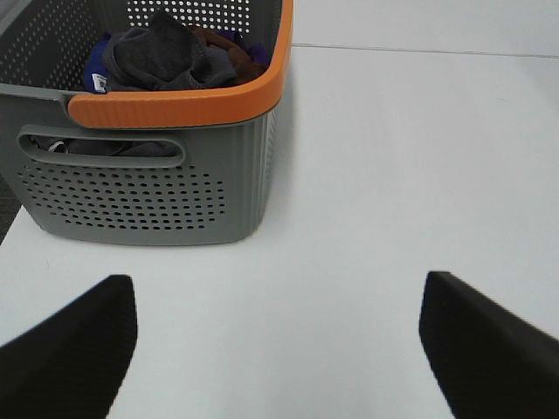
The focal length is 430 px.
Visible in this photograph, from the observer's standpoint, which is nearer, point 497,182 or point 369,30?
point 497,182

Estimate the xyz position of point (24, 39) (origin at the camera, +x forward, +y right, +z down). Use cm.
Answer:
(43.0, -25.1, -14.9)

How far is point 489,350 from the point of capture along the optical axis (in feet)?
0.289

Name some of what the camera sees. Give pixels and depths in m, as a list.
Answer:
- grey perforated basket (149, 187): 0.354 m
- dark charcoal towel (162, 57): 0.465 m

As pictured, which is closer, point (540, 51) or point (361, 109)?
point (361, 109)

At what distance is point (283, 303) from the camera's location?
39.6 cm

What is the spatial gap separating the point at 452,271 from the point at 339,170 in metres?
0.168

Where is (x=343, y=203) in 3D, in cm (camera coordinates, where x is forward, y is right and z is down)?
(48.1, 7.3, 1.5)

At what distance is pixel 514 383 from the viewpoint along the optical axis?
3.14 inches

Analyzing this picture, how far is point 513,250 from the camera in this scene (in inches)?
17.61

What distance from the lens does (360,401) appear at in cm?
34.2

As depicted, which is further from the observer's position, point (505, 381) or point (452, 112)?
point (452, 112)

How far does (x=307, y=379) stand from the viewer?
351mm

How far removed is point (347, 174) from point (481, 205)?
153 millimetres

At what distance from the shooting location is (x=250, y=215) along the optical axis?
0.414 m

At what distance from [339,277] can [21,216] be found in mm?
333

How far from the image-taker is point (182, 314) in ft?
1.263

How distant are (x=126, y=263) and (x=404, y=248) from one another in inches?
10.94
